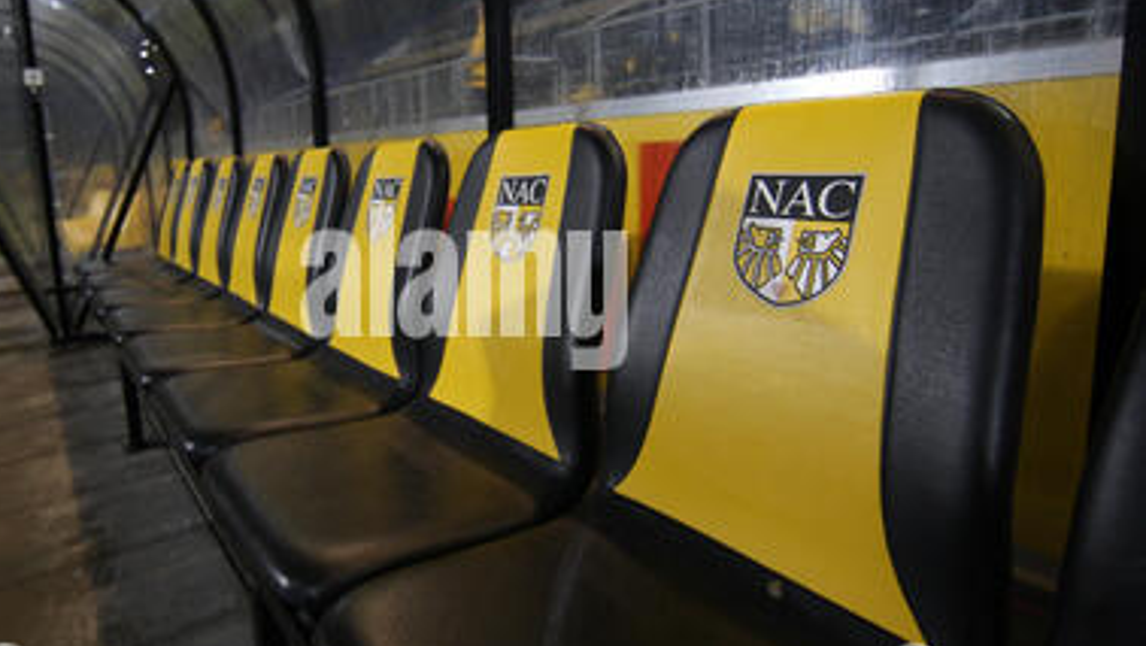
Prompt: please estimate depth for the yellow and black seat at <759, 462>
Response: 81.3 cm

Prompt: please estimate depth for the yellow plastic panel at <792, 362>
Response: 80.2 cm

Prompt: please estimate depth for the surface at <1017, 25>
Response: 90.7 cm

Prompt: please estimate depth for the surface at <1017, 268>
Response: 68.6 cm

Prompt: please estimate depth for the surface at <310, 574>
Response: 83.6 cm

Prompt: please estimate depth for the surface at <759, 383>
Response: 81.9 cm

